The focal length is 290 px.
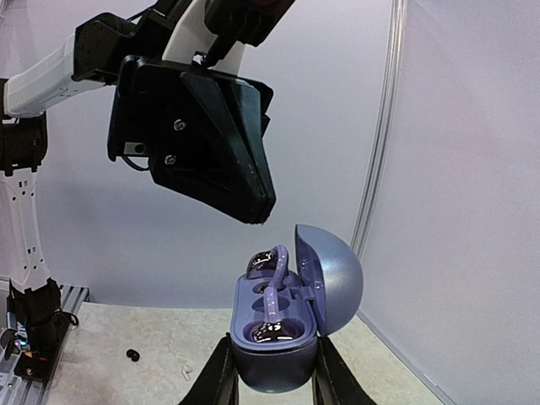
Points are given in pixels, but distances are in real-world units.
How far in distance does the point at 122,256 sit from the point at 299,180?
472 millimetres

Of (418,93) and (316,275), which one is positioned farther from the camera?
(418,93)

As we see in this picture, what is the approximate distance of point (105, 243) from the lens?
0.596m

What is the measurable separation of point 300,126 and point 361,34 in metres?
0.315

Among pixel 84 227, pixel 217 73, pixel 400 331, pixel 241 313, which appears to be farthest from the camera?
pixel 400 331

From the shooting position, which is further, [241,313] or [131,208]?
[131,208]

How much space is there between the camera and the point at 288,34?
0.599 metres

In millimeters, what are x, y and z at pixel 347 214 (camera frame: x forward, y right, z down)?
(780, 211, 36)

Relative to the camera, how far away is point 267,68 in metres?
0.609

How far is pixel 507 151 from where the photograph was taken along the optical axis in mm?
401

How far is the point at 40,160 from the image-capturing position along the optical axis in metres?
0.335

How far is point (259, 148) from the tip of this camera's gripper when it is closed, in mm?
87

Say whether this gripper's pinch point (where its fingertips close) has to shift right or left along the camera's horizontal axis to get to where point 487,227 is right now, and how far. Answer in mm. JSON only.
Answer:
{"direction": "right", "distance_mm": 408}

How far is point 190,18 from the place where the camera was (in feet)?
0.446

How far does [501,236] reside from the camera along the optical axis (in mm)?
405

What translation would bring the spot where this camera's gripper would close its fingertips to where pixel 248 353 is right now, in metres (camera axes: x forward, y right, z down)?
(-0.021, -0.008, -0.010)

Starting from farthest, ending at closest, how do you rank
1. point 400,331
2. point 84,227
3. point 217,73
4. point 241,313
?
point 400,331 > point 84,227 > point 217,73 > point 241,313

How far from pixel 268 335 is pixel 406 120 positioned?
0.726 m

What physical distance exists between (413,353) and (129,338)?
0.629 m

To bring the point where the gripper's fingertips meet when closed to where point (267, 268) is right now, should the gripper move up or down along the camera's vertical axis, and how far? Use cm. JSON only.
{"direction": "up", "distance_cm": 2.6}

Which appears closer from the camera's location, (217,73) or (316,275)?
(316,275)

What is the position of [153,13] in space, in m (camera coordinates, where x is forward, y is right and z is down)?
(0.198, -0.102, -0.162)

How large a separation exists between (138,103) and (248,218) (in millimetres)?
87

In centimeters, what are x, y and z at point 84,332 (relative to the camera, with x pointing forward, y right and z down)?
(46.2, -38.1, 26.9)

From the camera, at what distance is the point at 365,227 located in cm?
78.1

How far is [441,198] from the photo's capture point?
551 mm

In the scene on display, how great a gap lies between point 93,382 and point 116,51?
49.2 centimetres
